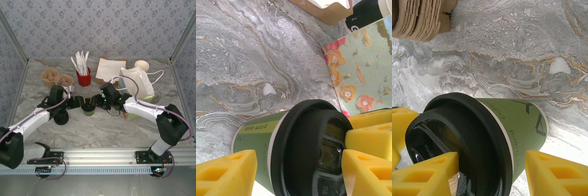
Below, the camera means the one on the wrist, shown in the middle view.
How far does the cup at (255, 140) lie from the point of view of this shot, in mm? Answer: 139 mm
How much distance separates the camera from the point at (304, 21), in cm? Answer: 30.9 cm
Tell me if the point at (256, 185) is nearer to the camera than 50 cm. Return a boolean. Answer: true
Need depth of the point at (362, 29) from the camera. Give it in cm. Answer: 27.4 cm
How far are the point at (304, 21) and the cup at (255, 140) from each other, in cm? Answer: 25.8 cm
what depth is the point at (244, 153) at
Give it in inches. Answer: 3.3 in
